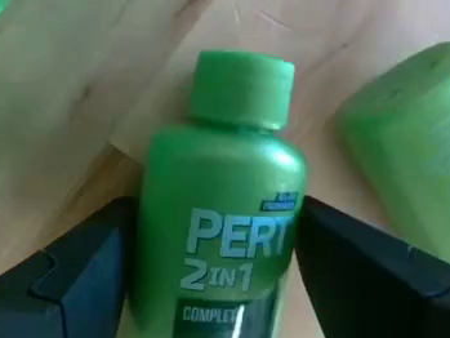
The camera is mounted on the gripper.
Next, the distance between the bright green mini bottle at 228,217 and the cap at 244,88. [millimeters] The distance from the bright green mini bottle at 228,217 to the cap at 244,88 is 26 millimeters.
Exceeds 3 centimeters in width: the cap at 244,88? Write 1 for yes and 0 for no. 0
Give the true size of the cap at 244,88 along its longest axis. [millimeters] Lengthwise, the cap at 244,88 comes in at around 21 millimeters.
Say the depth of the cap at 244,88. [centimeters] From the viewpoint of this photo, the cap at 244,88 is 8.5 centimeters away.
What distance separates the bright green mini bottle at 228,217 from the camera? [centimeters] In camera coordinates, the bright green mini bottle at 228,217 has a depth of 8.2 centimeters.
